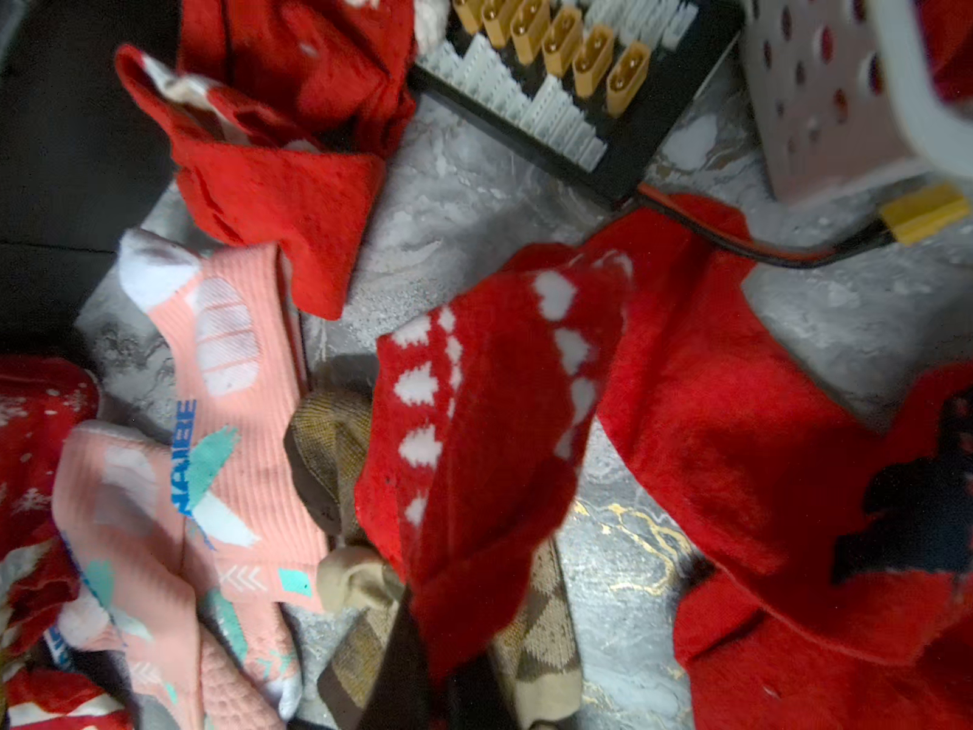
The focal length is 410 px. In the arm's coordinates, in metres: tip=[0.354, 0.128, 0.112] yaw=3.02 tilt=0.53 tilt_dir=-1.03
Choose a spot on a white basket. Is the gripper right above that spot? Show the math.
White basket: at (856, 125)
Spot straight below the gripper: (519, 463)
Error right in the picture ≈ 0.088 m
Error up in the picture ≈ 0.102 m
Picture right, in the arm's axes = (cos(yaw), sin(yaw)) = (cos(3.02), sin(3.02)) = (-0.993, 0.121)
Picture up, in the arm's axes = (-sin(yaw), cos(yaw)) = (-0.121, -0.993)
Move = error right × picture right + error up × picture up = 0.088 × (-0.993, 0.121) + 0.102 × (-0.121, -0.993) = (-0.100, -0.091) m
Target = tip + move = (0.354, 0.128) + (-0.100, -0.091) = (0.254, 0.037) m
Distance to move = √((-0.100)² + (-0.091)²) = 0.135 m
Lined up (within 0.02 m)? 0.135 ≥ 0.02, so no
